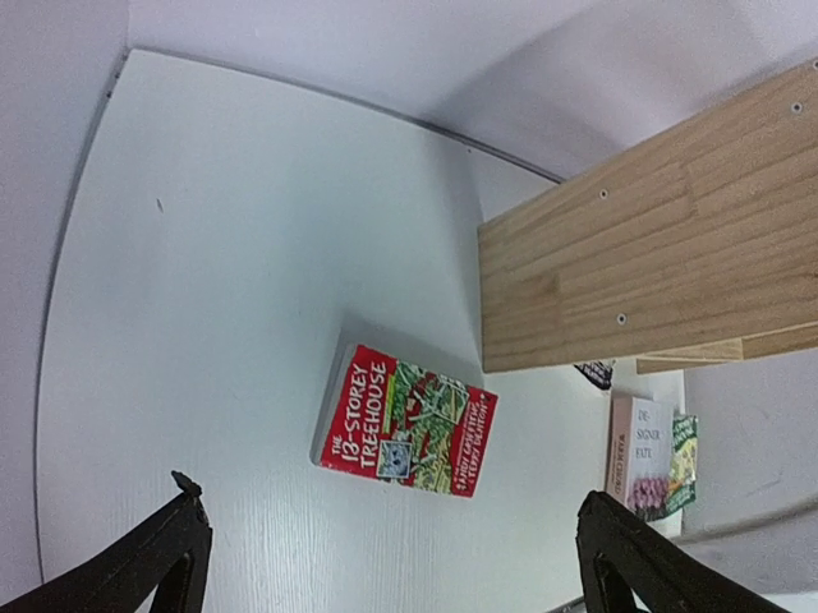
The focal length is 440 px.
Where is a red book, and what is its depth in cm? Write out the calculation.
Position in the image: (404, 424)
Opposite edges: (391, 481), (419, 368)
Size in the image = √((419 − 391)² + (481 − 368)²) = 116 px
True size ≈ 12.5 cm
Distance from the camera = focal length × true size / size in the image = 440 × 12.5 / 116 = 47.4 cm
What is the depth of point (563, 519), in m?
0.56
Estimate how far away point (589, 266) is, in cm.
41.1
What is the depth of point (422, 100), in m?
0.55
